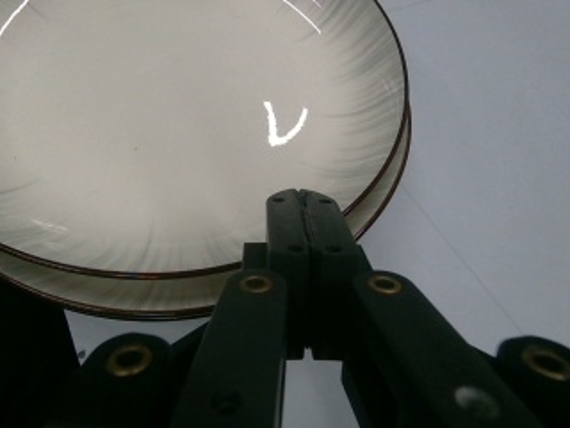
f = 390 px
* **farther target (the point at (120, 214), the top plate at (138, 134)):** The top plate at (138, 134).
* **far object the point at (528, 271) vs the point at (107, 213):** The point at (528, 271).
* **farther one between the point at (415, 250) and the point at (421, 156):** The point at (421, 156).
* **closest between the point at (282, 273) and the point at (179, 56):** The point at (282, 273).
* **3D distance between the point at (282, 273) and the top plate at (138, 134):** 117mm.
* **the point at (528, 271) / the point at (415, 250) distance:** 49mm.
